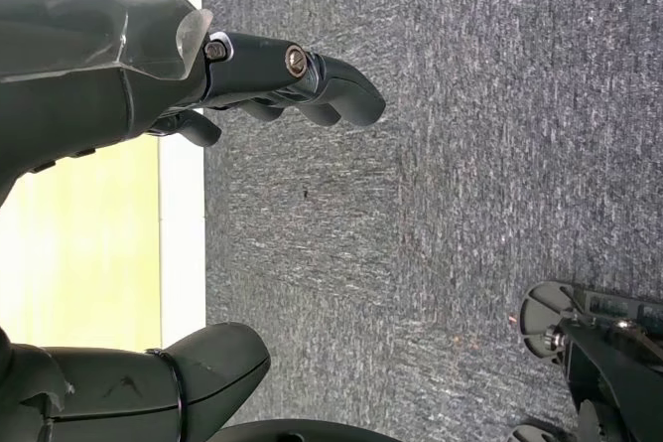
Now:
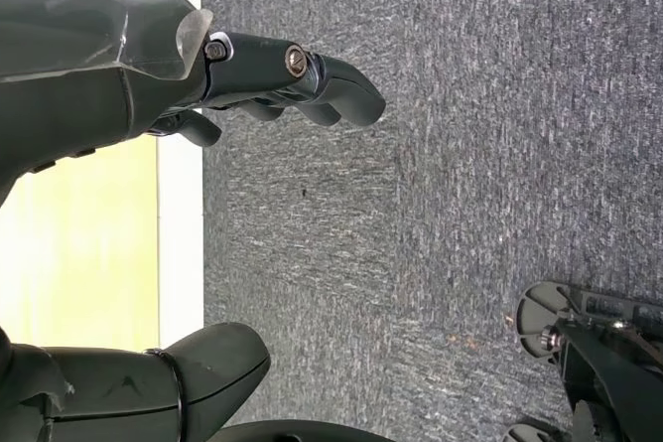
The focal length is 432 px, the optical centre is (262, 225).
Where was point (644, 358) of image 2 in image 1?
[649, 357]
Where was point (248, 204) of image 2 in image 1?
[250, 205]
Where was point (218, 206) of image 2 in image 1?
[220, 208]
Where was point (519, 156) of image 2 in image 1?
[521, 155]
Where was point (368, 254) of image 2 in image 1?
[370, 255]
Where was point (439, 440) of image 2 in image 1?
[442, 441]
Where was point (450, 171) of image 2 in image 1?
[451, 171]
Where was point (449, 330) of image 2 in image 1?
[451, 330]
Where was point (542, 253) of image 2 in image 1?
[545, 253]
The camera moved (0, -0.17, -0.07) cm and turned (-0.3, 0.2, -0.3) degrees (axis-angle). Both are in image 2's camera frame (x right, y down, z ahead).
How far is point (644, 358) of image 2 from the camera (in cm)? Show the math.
In image 1: (649, 357)
Lens distortion: small
Without the rotation = (649, 357) rotated by (0.3, -0.2, 0.3) degrees = (645, 356)
Parallax in y = 356 − 358 = -2 px, too small to triangulate
Depth by eye ≈ 38.3 cm
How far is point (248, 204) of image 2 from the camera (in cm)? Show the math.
In image 1: (250, 205)
Lens distortion: small
Without the rotation = (250, 205) rotated by (0.3, -0.2, 0.3) degrees = (249, 203)
Parallax in x = 249 − 248 = 1 px, too small to triangulate
Depth by eye ≈ 109.9 cm
